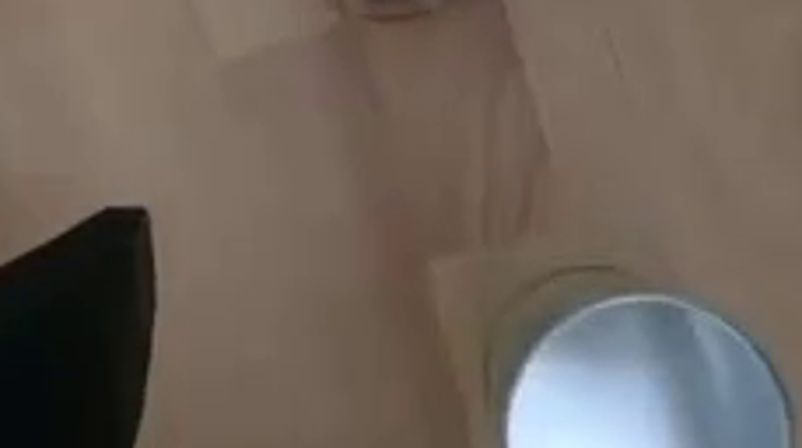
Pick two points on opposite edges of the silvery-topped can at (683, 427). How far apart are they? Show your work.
Physical span ≈ 6.8 cm
Edge pixels: (492, 427), (793, 427)
Apparent span = 793 − 492 = 301 px
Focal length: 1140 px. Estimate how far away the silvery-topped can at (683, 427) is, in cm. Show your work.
Depth = focal length × physical span / apparent span = 1140 × 6.8 / 301 = 25.8 cm
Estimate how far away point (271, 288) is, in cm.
35.6
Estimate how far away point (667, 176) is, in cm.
35.9
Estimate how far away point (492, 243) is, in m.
0.357
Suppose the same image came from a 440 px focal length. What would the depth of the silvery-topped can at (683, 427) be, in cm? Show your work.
Depth = focal length × physical span / apparent span = 440 × 6.8 / 301 = 9.9 cm
